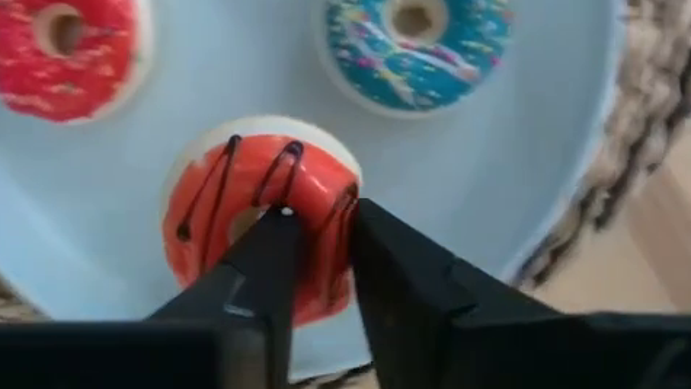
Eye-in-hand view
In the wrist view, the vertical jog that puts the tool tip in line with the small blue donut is 0.043 m up.
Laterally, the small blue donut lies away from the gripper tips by 0.023 m to the right.
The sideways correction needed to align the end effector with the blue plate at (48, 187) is 0.082 m to the left.
